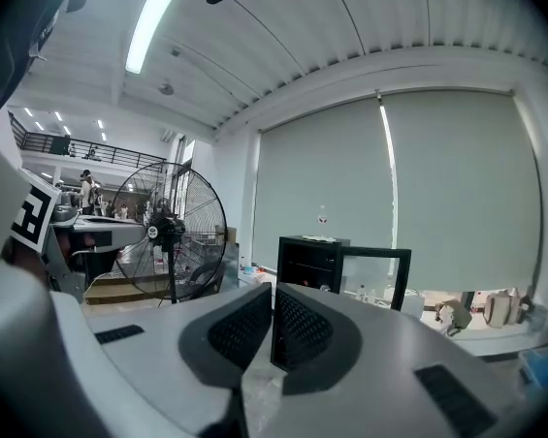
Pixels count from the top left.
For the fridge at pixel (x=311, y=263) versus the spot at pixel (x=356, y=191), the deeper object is the spot at pixel (x=356, y=191).
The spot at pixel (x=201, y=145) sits 10.9 feet from the camera.
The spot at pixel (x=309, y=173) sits 5.3 feet from the camera.
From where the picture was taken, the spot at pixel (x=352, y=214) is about 4.3 feet away.
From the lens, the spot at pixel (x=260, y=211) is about 6.9 feet away.
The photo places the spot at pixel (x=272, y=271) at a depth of 6.3 feet.
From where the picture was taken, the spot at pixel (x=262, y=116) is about 6.5 feet away.
